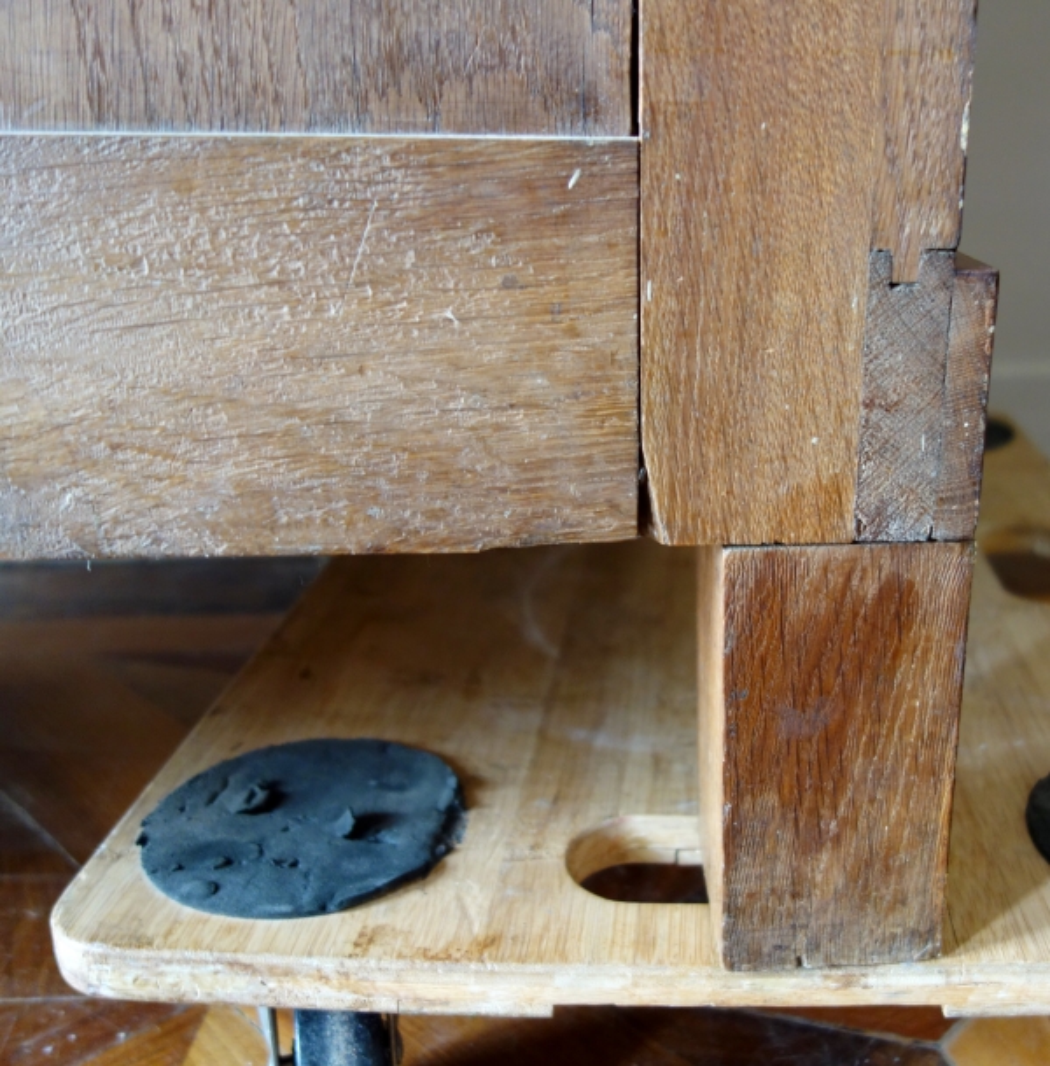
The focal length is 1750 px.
From the lens, the wooden leg is about 41.9 centimeters away.
Seen from the camera, pixel (53, 114) lies at a depth of 38.7 centimeters.
The scene depth at pixel (326, 314) is 39.4 centimeters.
From the look of it, pixel (861, 198) is 38.1 centimeters from the camera.
The camera is separated from pixel (109, 315) by 39.6 centimeters.
